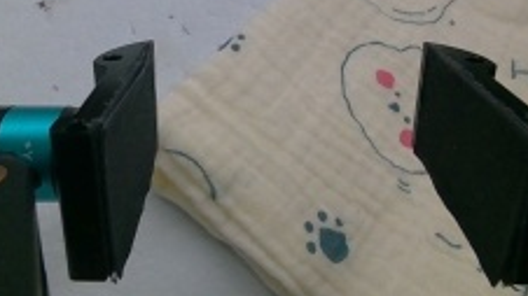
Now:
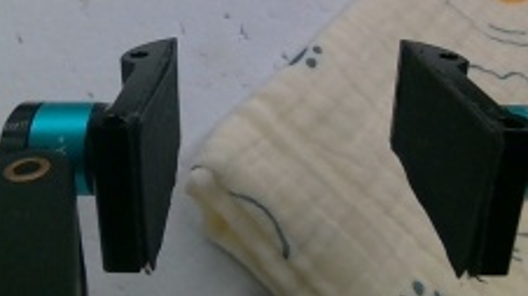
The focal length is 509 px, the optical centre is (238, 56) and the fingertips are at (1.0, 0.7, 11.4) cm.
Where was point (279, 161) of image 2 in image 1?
[207, 125]
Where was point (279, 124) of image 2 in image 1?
[208, 97]
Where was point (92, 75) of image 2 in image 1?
[57, 74]
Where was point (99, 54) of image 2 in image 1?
[62, 56]
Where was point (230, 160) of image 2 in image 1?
[165, 124]
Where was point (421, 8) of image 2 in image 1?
out of view
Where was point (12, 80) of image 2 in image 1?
out of view
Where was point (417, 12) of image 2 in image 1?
[329, 2]
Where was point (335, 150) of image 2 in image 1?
[255, 115]
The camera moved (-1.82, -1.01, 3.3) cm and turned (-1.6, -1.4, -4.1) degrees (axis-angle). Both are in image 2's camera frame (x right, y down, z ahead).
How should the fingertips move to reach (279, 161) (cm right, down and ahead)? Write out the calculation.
In image 1: (207, 125)
Lens distortion: small
Corrected for the turn = (207, 125) rotated by (1.6, 1.4, 4.1) degrees = (215, 109)
Disparity in x = 215 - 279 = -64 px
Pixels from centre = 215 - 238 = -23 px
Depth = (focal length × move right - pixels from centre × move ahead) / disparity = (509 × (-1.82) - (-23) × 3.3) / (-64) = (-926.38 - (-75.9)) / (-64) = -850.48 / (-64) = 13.3 cm
Right of the camera = (x - centre x) × depth / focal length = (279 - 238) × 13.3 / 509 = 1.1 cm
Down from the camera = (y - centre y) × depth / focal length = (161 - 56) × 13.3 / 509 = 2.7 cm
Offset = (right, down, depth) - fingertips = (1.1, 2.7, 13.3) - (1.0, 0.7, 11.4) = (0.1, 2.0, 1.9) cm
Between the fingers? no
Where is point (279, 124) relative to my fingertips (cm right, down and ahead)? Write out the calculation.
In image 1: (208, 97)
Lens distortion: small
Corrected for the turn = (208, 97) rotated by (1.6, 1.4, 4.1) degrees = (218, 81)
Disparity in x = 218 - 279 = -61 px
Pixels from centre = 218 - 238 = -20 px
Depth = (focal length × move right - pixels from centre × move ahead) / disparity = (509 × (-1.82) - (-20) × 3.3) / (-61) = (-926.38 - (-66)) / (-61) = -860.38 / (-61) = 14.1 cm
Right of the camera = (x - centre x) × depth / focal length = (279 - 238) × 14.1 / 509 = 1.1 cm
Down from the camera = (y - centre y) × depth / focal length = (124 - 56) × 14.1 / 509 = 1.9 cm
Offset = (right, down, depth) - fingertips = (1.1, 1.9, 14.1) - (1.0, 0.7, 11.4) = (0.1, 1.2, 2.7) cm
Between the fingers? no
